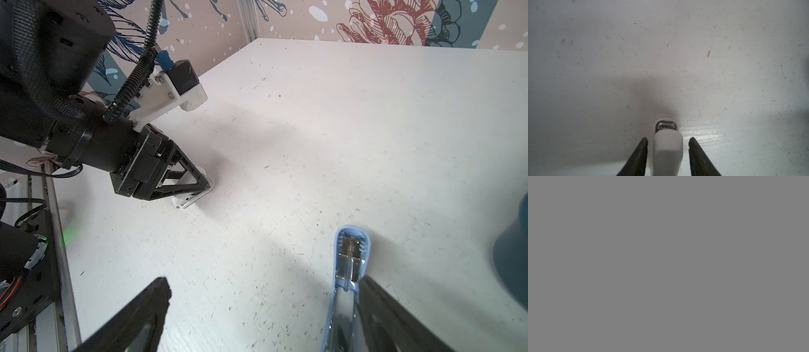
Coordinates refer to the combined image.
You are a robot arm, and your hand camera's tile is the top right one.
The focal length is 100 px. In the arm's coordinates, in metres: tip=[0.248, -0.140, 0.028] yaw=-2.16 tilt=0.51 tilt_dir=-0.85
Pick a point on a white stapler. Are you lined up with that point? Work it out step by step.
White stapler: pixel (667, 149)
Where the gripper would land: (666, 143)
Gap right in the image ≈ -0.003 m
Gap up in the image ≈ 0.006 m, ignoring height (the point only appears below the landing spot because of the viewpoint)
Image right, in the arm's axes = (cos(yaw), sin(yaw)) = (cos(-2.16), sin(-2.16)) = (-0.556, -0.831)
Image up, in the arm's axes = (-sin(yaw), cos(yaw)) = (0.831, -0.556)
Move = gap right × image right + gap up × image up = -0.003 × (-0.556, -0.831) + 0.006 × (0.831, -0.556) = (0.007, -0.001) m
Goal = tip + move = (0.248, -0.140) + (0.007, -0.001) = (0.255, -0.141) m
Length of the move = √(0.007² + (-0.001)²) = 0.007 m
Lined up (within 0.02 m)? 0.007 < 0.02, so yes
